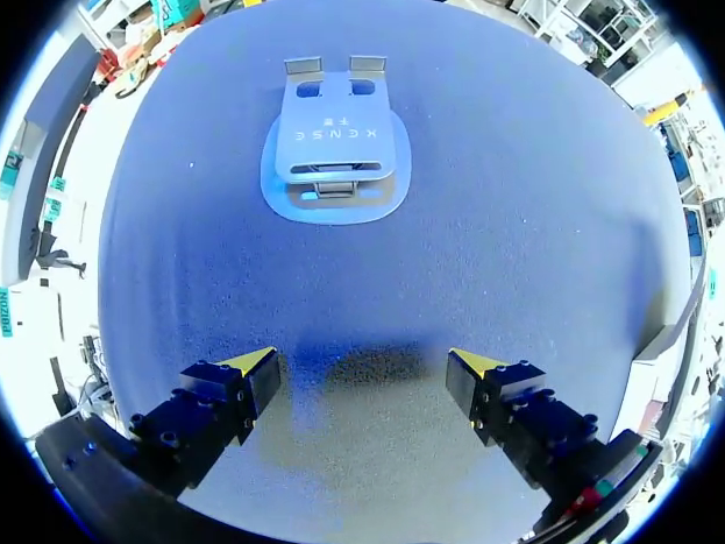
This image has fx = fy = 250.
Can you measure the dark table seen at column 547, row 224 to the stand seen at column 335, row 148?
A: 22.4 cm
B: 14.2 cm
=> B
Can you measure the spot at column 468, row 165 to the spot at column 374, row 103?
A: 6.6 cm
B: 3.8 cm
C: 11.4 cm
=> A
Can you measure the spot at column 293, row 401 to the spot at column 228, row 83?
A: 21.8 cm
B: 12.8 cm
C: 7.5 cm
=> A
